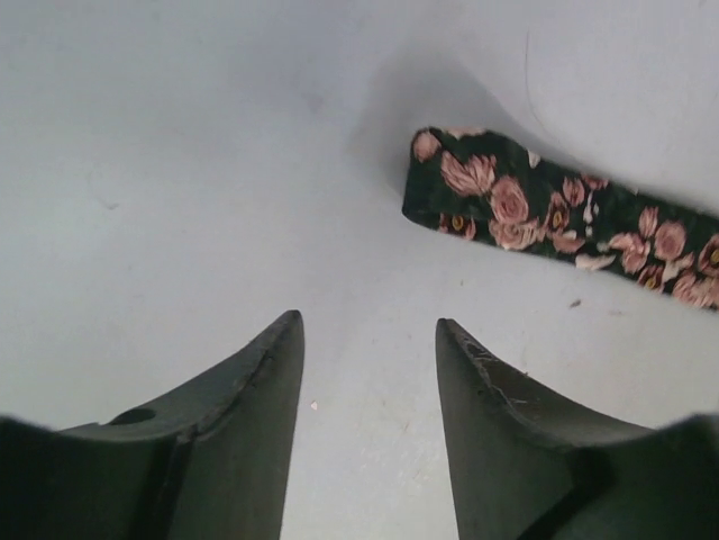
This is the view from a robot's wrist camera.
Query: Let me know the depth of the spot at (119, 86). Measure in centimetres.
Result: Roughly 18.2 cm from the viewpoint.
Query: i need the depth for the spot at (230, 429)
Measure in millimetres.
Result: Approximately 76 mm.
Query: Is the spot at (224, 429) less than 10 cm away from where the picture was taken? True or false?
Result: true
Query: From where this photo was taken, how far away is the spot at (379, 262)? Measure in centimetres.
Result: About 22.5 cm from the camera.
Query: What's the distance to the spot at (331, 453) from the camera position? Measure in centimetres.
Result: I'd estimate 23.8 cm.
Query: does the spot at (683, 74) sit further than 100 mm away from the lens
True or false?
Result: true
